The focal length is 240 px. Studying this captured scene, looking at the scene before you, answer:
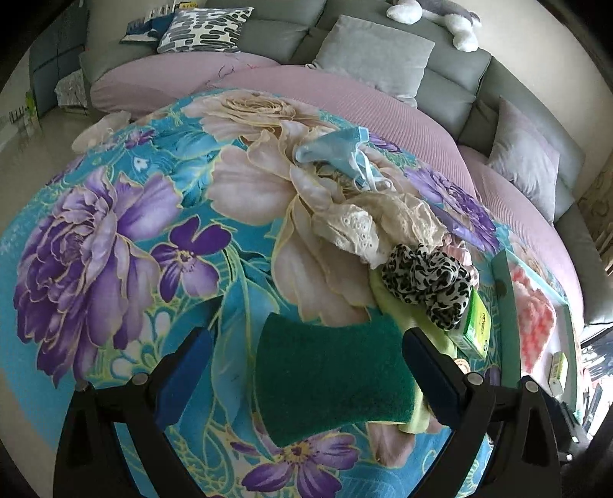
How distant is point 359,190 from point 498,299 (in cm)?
22.5

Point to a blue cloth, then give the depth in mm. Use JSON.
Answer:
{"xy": [337, 153], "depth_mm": 215}

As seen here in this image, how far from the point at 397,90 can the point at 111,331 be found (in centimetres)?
90.3

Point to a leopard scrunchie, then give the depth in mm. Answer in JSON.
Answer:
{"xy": [427, 281], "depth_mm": 143}

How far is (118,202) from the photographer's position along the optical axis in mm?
166

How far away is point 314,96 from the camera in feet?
1.378

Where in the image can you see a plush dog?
(440, 15)

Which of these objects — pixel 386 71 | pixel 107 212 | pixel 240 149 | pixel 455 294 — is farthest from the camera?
pixel 386 71

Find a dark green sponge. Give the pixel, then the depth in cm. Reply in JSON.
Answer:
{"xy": [333, 375], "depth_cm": 11.5}

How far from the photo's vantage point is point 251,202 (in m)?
0.203

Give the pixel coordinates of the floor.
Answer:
(23, 145)

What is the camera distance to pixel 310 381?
4.35 inches

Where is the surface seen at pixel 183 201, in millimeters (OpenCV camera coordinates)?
(-110, -56, 187)

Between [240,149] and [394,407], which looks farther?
[240,149]

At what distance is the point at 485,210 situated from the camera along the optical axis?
34.8 cm

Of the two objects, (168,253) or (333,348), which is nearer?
(333,348)

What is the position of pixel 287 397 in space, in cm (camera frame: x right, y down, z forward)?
(-0.9, 6.7, 10.4)

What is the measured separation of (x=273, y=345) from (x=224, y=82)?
0.611 meters

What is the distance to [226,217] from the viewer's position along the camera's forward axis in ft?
0.616

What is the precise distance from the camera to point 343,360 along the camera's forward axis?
0.398 feet

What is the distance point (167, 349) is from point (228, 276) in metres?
0.068

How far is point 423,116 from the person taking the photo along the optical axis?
575 mm
